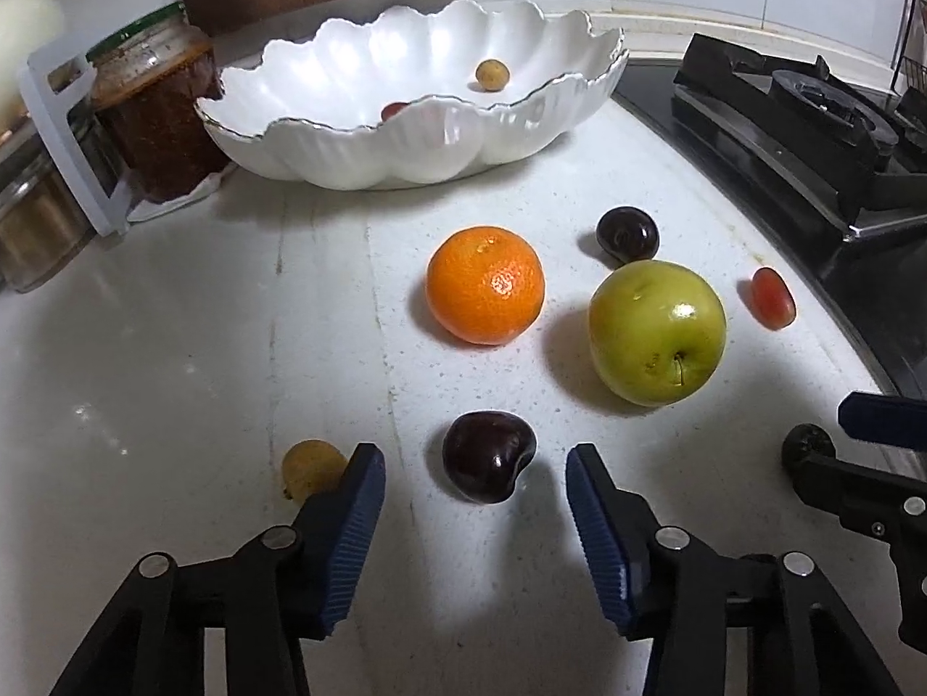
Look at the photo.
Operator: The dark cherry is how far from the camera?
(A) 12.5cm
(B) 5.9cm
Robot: (A) 12.5cm
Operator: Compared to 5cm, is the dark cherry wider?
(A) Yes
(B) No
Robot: (B) No
